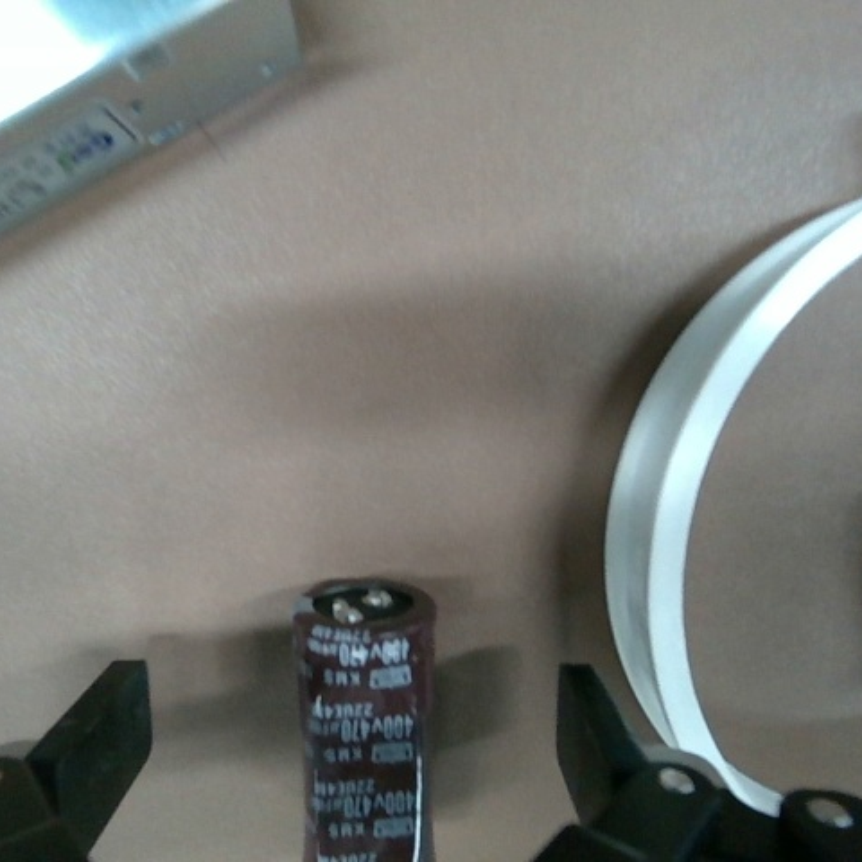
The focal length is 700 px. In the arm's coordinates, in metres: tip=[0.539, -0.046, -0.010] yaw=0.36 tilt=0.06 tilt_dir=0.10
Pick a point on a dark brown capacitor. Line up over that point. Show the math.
Dark brown capacitor: at (365, 719)
Where the gripper would land: (353, 701)
Gap right in the picture ≈ 0.003 m
Gap up in the picture ≈ 0.013 m, ignoring height (the point only appears below the landing spot because of the viewpoint)
Picture right, in the arm's axes = (cos(yaw), sin(yaw)) = (cos(0.36), sin(0.36)) = (0.936, 0.352)
Picture up, in the arm's axes = (-sin(yaw), cos(yaw)) = (-0.352, 0.936)
Move = gap right × picture right + gap up × picture up = 0.003 × (0.936, 0.352) + 0.013 × (-0.352, 0.936) = (-0.002, 0.013) m
New position = tip + move = (0.539, -0.046) + (-0.002, 0.013) = (0.537, -0.033) m
Distance to move = √((-0.002)² + 0.013²) = 0.013 m
Lined up to begin with (within 0.02 m)? 0.013 < 0.02, so yes
